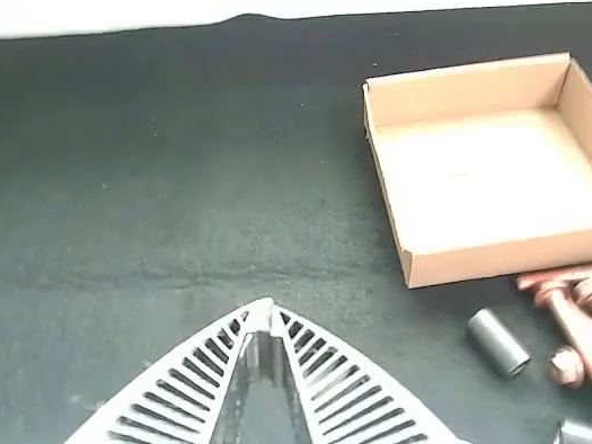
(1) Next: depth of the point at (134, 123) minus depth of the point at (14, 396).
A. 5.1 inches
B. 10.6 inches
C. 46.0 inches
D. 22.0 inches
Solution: A
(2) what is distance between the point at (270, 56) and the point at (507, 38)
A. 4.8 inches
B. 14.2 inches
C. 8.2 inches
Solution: C
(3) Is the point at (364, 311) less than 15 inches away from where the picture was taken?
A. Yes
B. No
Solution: A
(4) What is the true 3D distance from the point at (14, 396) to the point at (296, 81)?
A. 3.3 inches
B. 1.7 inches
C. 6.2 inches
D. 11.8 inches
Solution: D
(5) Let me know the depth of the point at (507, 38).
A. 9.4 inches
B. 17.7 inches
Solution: B
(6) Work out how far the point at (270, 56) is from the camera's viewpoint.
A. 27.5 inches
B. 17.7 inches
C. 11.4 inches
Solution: B
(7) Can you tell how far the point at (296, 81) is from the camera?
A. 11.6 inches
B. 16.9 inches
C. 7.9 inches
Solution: B
